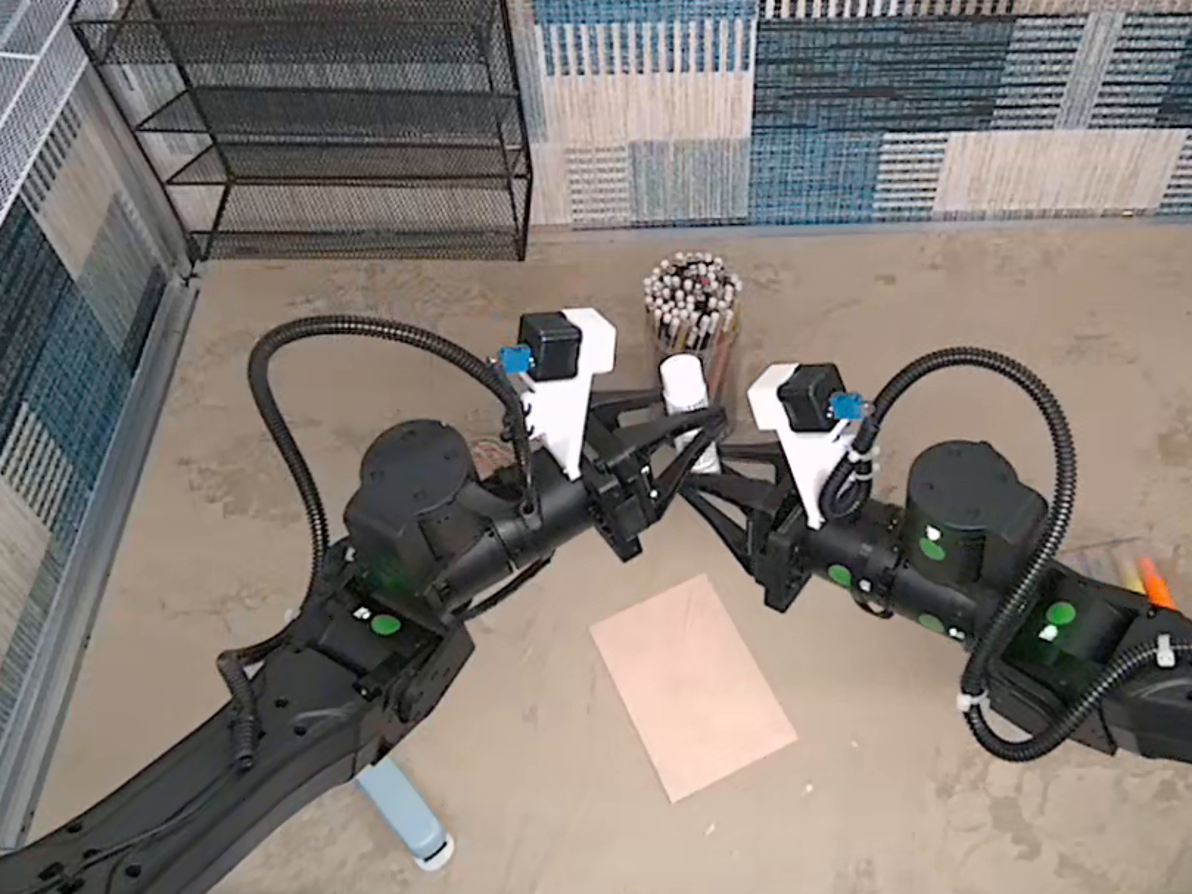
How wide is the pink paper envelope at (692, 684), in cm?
10.9
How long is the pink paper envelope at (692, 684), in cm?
15.8
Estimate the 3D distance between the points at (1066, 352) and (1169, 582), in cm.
26.5
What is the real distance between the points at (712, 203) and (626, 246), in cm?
10.6
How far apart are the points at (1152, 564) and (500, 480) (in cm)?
60.6
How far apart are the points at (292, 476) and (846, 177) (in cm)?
75.7
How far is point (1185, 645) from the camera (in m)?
0.554
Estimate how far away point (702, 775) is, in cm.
86.3
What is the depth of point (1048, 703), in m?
0.577
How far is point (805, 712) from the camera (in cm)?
89.9
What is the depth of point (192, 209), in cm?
121.6
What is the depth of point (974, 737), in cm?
59.0
